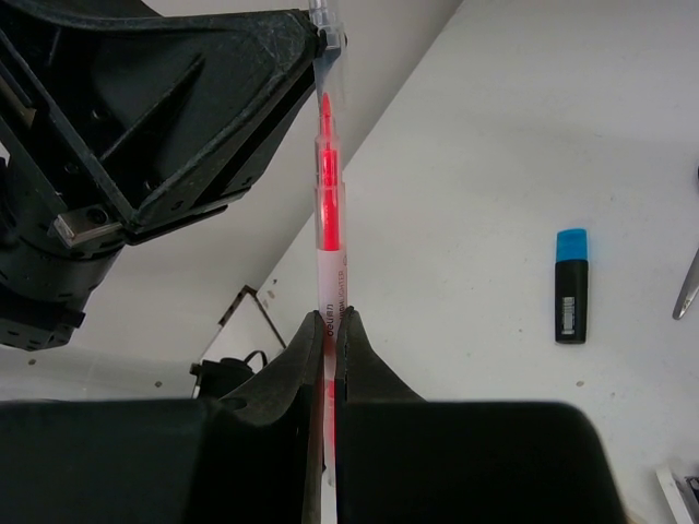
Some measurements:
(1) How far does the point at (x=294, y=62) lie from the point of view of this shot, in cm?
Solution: The point at (x=294, y=62) sits about 11.4 cm away.
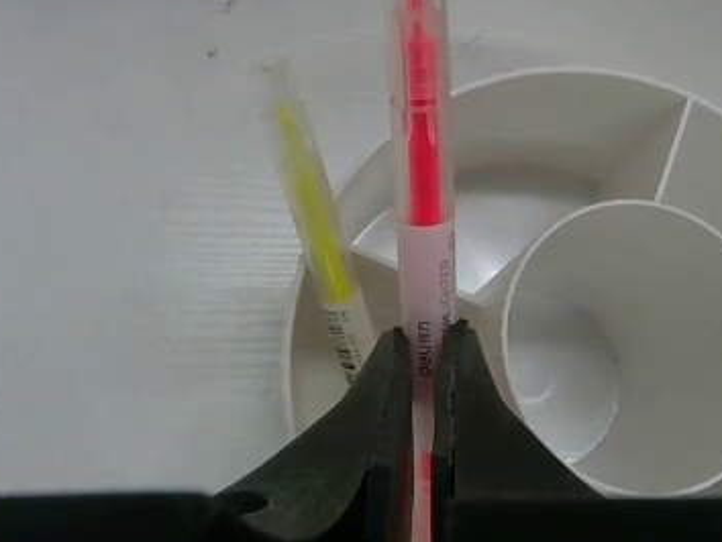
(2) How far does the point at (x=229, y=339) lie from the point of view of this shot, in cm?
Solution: The point at (x=229, y=339) sits about 27.3 cm away.
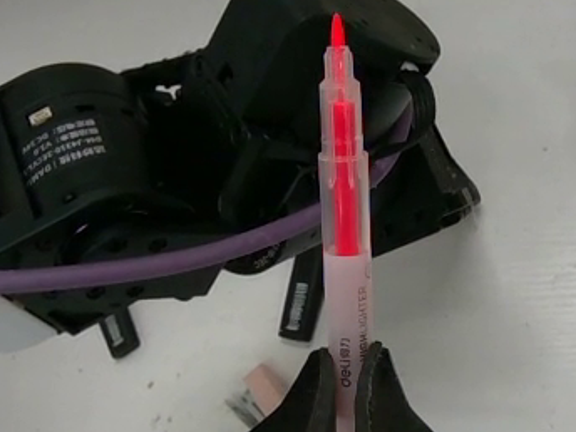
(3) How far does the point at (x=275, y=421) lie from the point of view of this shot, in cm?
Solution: The point at (x=275, y=421) sits about 9.9 cm away.
